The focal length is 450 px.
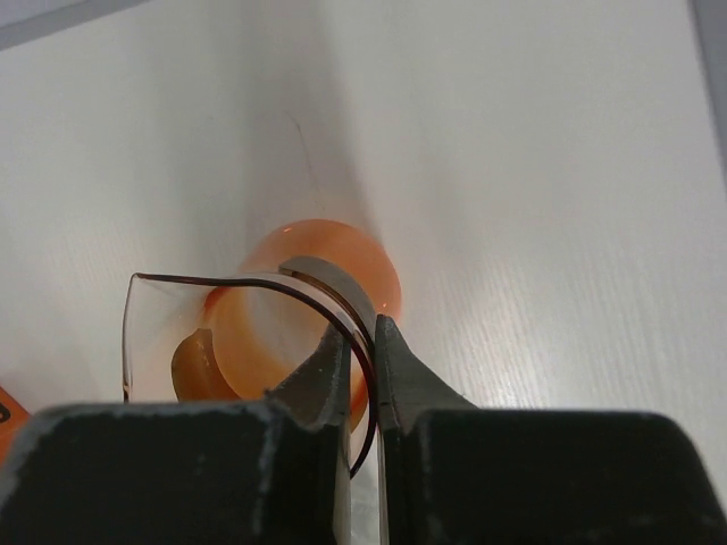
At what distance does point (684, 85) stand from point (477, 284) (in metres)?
0.15

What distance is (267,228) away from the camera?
0.26m

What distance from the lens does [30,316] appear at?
273 mm

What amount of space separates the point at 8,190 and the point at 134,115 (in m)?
0.09

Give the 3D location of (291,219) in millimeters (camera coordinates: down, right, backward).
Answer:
(-32, -44, -255)

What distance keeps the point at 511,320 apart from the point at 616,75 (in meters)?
0.14

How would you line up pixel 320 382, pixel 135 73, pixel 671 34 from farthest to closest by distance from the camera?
1. pixel 135 73
2. pixel 671 34
3. pixel 320 382

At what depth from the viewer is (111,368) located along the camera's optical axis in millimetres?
272

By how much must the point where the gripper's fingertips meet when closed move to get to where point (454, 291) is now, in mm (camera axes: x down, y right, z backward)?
(-8, 50, -103)

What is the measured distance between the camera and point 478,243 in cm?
24.9

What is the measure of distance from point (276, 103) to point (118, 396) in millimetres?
203

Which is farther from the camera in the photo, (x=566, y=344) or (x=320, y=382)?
(x=566, y=344)

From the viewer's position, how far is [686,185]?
0.24m

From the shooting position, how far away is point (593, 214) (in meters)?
0.24

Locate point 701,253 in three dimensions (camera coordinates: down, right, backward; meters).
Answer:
(-0.012, 0.183, -0.241)

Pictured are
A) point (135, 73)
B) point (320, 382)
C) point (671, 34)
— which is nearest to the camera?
point (320, 382)

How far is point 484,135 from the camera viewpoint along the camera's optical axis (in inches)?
9.59

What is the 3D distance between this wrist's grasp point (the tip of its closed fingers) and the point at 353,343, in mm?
35

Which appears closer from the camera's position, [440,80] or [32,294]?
[440,80]

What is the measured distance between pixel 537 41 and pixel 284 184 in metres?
0.16

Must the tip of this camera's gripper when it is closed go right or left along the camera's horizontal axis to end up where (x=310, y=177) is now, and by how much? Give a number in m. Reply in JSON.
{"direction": "left", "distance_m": 0.032}

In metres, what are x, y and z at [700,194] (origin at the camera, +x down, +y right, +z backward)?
(-0.044, 0.180, -0.239)

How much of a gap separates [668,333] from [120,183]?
0.33 m

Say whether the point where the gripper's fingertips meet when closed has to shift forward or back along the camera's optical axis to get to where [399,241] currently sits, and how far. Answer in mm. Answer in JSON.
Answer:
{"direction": "forward", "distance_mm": 103}

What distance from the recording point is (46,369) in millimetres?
276

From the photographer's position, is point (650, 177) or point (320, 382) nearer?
point (320, 382)

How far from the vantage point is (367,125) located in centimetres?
24.7
